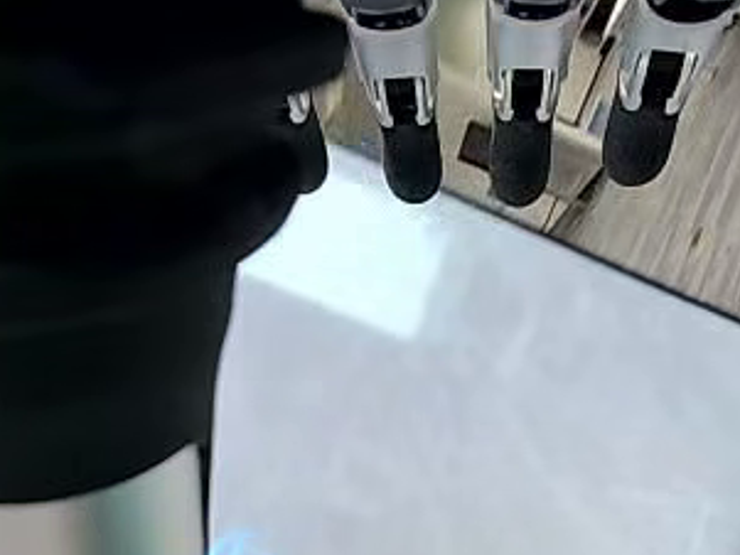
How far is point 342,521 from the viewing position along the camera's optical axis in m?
0.442

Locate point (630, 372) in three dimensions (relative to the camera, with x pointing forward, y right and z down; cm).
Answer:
(45.7, 15.9, 5.7)

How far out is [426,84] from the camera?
0.184 m

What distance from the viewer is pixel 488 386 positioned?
460mm

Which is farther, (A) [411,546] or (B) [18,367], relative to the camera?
(A) [411,546]

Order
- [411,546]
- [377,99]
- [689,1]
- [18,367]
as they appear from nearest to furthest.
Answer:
[18,367]
[689,1]
[377,99]
[411,546]

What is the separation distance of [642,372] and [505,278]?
0.334 feet

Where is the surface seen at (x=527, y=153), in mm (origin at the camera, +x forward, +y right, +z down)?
(198, 40, -31)

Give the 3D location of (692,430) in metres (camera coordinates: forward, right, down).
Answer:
(0.445, 0.194, 0.092)

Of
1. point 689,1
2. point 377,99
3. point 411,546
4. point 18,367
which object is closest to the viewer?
point 18,367

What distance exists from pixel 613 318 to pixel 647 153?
11.55 inches

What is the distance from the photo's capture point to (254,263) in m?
0.480

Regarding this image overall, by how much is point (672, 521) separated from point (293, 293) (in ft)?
0.867

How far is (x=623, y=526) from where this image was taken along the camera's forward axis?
43.3cm

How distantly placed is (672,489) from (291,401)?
9.18 inches

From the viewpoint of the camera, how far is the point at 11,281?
0.052 metres

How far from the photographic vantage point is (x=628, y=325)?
18.30 inches

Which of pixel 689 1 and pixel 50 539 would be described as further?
pixel 689 1

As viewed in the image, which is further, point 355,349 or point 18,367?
point 355,349

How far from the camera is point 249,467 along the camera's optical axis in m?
0.449

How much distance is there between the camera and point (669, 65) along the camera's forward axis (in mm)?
164

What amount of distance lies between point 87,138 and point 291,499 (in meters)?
0.419

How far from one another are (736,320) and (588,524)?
15.6cm
